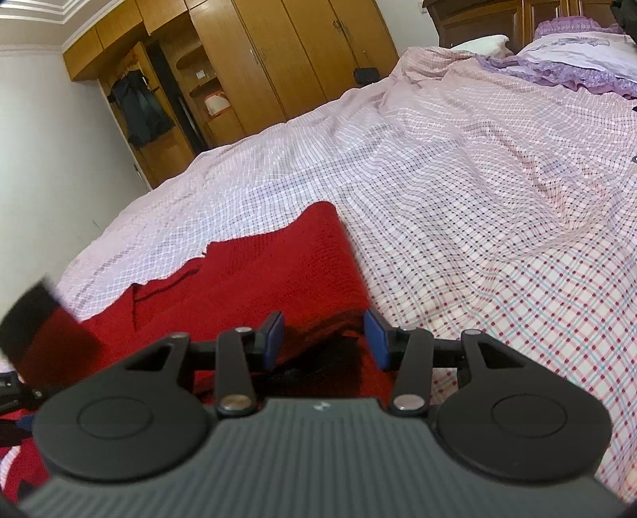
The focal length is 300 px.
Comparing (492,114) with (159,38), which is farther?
(159,38)

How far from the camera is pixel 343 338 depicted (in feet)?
0.471

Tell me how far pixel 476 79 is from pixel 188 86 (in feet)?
9.746

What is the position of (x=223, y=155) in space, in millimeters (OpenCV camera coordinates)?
(-413, -392, 1134)

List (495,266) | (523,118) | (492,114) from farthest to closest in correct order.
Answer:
(492,114) > (523,118) > (495,266)

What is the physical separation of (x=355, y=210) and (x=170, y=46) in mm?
3262

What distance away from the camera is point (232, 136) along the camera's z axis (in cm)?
253.3

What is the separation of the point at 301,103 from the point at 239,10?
1067 millimetres

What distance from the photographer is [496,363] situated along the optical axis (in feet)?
0.245

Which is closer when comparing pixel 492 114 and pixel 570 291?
pixel 570 291

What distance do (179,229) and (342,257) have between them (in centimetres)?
39.1

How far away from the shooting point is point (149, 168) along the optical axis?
2.828 m

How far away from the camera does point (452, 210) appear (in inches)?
9.22

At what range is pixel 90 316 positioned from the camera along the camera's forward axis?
36.3 centimetres

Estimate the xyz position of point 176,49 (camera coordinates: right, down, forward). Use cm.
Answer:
(-151.4, -206.8, 224.6)

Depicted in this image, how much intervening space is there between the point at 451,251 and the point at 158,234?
562 mm

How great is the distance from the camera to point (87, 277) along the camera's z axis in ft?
1.826

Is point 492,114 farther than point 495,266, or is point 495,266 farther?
point 492,114

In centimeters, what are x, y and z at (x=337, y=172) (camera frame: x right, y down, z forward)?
(1.9, -11.1, 41.4)

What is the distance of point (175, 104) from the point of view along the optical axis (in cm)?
250.0

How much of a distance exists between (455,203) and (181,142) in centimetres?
301.1

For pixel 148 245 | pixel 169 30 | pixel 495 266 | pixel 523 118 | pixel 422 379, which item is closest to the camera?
pixel 422 379

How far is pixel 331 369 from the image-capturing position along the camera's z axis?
13.6 centimetres
